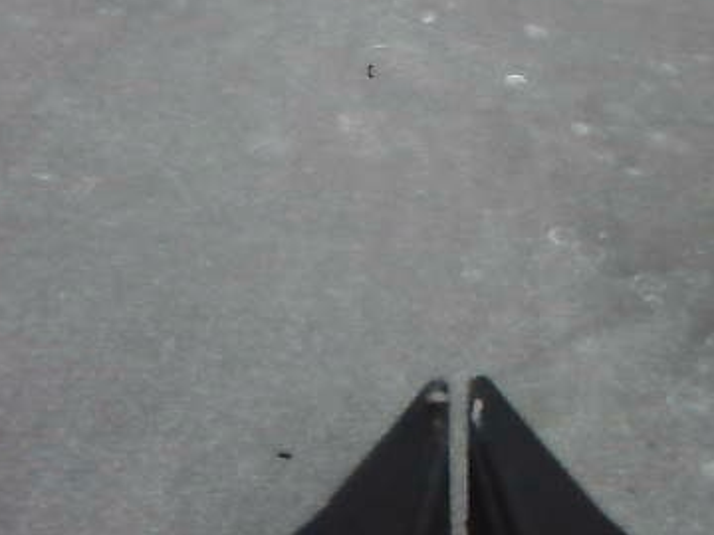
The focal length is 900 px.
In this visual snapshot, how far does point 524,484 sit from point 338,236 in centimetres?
26.0

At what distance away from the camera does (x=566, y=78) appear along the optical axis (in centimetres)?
47.6

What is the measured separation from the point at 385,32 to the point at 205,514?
32.5 cm

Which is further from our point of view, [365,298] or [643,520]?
[365,298]

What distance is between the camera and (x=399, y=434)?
107mm

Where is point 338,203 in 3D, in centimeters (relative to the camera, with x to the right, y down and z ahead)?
(-0.8, -2.6, 36.6)

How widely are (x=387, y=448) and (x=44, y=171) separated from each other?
30.0cm

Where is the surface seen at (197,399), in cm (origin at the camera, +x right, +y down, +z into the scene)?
(-4.7, 3.9, 28.1)

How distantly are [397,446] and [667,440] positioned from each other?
20.1cm

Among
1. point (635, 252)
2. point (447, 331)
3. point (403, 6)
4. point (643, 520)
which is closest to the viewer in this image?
point (643, 520)

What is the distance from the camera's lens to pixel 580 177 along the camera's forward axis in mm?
396

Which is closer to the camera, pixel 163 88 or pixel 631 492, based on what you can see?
pixel 631 492

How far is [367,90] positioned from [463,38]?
9.3 cm

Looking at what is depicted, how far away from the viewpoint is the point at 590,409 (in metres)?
0.287

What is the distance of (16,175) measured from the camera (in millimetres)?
366

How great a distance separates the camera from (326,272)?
1.087ft

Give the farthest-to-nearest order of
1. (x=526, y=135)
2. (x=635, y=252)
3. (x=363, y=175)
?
(x=526, y=135), (x=363, y=175), (x=635, y=252)

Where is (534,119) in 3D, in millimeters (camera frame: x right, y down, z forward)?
(87, -73, 435)

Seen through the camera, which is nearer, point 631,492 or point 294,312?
point 631,492

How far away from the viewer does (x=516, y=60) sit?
1.602ft

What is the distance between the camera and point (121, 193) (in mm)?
361

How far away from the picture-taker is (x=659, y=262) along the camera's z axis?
35.0 cm
